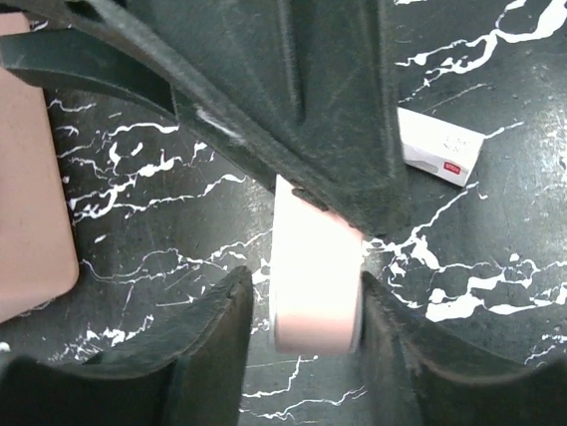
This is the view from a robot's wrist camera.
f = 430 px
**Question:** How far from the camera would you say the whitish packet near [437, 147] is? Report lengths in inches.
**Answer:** 8.2 inches

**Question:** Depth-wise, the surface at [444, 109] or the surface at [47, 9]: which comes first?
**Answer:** the surface at [47, 9]

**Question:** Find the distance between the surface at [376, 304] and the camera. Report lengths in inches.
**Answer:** 4.2 inches

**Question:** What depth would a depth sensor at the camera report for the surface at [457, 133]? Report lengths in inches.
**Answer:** 8.1 inches

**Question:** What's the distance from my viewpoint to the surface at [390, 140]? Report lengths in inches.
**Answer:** 3.9 inches

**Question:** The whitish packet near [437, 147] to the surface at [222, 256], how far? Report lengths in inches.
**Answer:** 5.7 inches

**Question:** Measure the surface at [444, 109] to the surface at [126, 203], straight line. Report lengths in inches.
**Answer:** 8.7 inches

